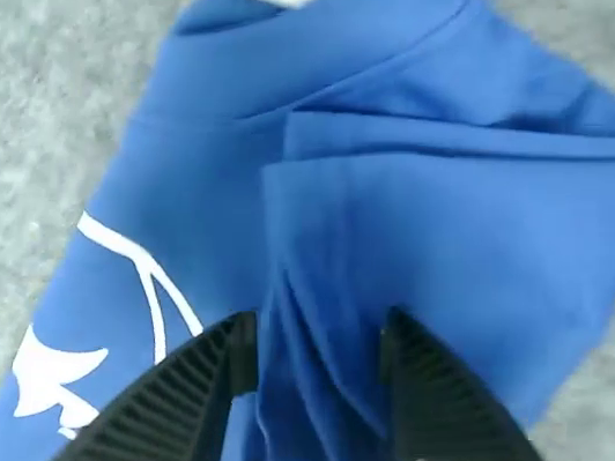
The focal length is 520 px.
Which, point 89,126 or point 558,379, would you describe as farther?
point 89,126

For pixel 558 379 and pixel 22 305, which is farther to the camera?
pixel 22 305

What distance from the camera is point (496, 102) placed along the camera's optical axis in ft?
0.420

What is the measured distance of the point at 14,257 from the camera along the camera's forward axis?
16.3cm

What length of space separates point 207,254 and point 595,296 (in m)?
0.094

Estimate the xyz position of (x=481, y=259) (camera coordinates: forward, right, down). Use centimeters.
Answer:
(12.7, 4.2, 0.7)

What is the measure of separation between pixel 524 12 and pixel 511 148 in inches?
1.55

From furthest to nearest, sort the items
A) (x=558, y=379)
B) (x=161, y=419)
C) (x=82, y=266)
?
(x=82, y=266) > (x=558, y=379) > (x=161, y=419)

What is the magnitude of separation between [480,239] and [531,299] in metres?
0.018

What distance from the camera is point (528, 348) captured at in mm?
126

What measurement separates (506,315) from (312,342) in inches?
1.85

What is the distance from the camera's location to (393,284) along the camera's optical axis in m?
0.131

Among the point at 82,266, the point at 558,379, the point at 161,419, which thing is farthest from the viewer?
the point at 82,266

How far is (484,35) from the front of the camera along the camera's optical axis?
0.129m

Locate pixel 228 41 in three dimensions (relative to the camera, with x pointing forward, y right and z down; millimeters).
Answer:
(136, -21, -49)

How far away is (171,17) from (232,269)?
0.254ft

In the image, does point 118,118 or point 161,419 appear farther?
point 118,118

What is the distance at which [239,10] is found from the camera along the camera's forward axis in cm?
14.1

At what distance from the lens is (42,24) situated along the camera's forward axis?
15.9 cm

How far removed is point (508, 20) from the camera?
0.135 m

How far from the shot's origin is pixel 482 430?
0.289 feet

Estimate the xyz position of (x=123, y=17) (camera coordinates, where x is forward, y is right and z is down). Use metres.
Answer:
(0.155, -0.055, -0.063)

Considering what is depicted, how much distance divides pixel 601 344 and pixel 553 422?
2.4cm
